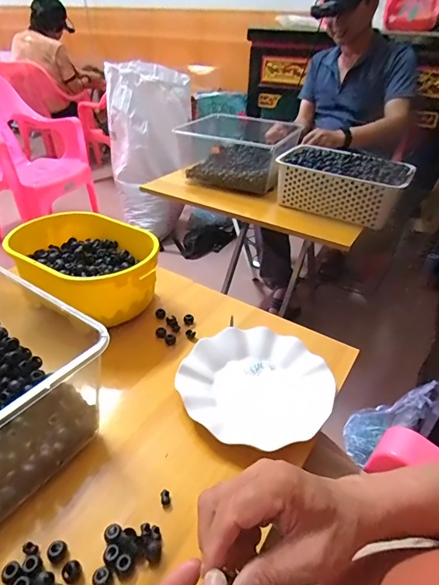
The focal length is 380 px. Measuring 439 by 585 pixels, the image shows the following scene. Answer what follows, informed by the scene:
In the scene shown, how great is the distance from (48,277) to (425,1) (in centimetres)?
183.4

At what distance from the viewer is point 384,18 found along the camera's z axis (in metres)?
1.599

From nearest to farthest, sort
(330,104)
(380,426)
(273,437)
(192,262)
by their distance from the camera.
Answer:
(273,437) → (380,426) → (330,104) → (192,262)

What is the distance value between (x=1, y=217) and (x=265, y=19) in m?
1.742

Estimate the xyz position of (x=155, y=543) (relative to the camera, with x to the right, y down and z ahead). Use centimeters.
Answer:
(-5.6, 21.9, 32.8)

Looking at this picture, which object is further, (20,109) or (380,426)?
(20,109)

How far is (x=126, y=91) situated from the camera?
5.203 feet

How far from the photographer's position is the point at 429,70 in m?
1.471

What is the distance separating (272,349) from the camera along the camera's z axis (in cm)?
52.3

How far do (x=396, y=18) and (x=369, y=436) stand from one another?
1.677 m

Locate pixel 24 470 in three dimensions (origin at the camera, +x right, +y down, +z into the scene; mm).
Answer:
(-180, 164, 346)

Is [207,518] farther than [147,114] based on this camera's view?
No

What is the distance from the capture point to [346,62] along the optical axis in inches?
57.31

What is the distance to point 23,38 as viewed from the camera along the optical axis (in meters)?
2.150

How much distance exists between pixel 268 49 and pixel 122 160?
0.858 m

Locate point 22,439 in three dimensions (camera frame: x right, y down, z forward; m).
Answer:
(-0.192, 0.143, 0.367)

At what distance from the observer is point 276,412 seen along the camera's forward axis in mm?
453

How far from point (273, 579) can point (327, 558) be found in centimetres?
3.7

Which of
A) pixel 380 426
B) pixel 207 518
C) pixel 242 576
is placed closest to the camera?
pixel 242 576

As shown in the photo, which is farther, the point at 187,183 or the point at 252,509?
the point at 187,183

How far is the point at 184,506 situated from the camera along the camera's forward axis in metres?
0.358

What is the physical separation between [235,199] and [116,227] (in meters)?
0.496

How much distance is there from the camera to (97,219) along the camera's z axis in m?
0.639
